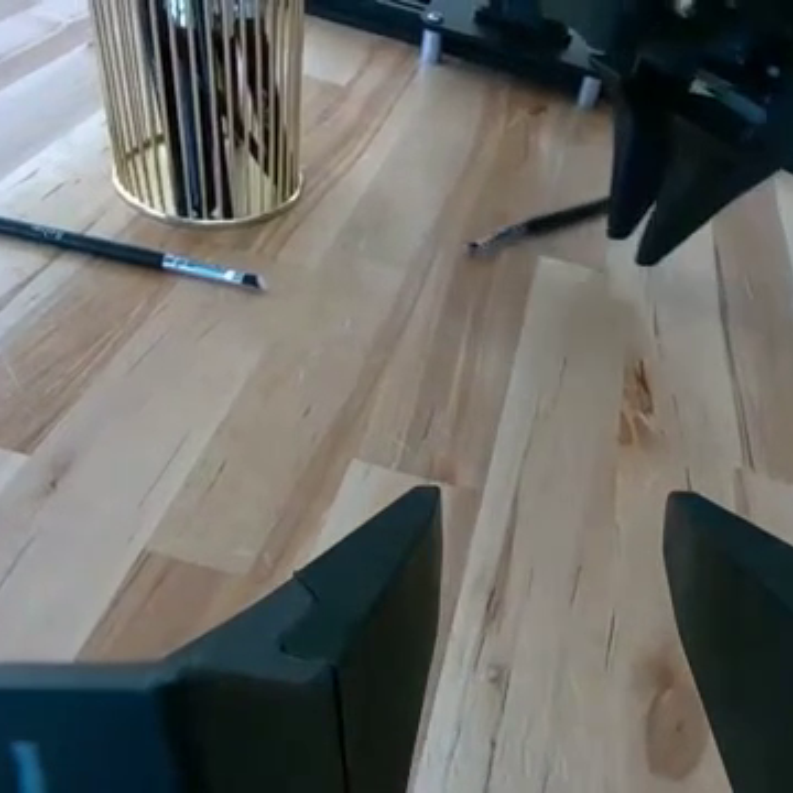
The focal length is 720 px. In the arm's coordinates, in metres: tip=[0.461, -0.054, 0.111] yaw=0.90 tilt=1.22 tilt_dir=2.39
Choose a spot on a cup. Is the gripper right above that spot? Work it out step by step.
Cup: pixel (199, 111)
Where the gripper would land: (451, 784)
Gap right in the picture: about -0.124 m
Gap up in the picture: about 0.208 m
Picture right, in the arm's axes = (cos(yaw), sin(yaw)) = (cos(0.90), sin(0.90)) = (0.622, 0.783)
Picture up, in the arm's axes = (-sin(yaw), cos(yaw)) = (-0.783, 0.622)
Move = gap right * picture right + gap up * picture up = -0.124 * (0.622, 0.783) + 0.208 * (-0.783, 0.622) = (-0.240, 0.032) m
Target = tip + move = (0.461, -0.054) + (-0.240, 0.032) = (0.221, -0.022) m
Length of the move = sqrt((-0.240)^2 + 0.032^2) = 0.242 m
Lined up (within 0.02 m)? 0.242 >= 0.02, so no
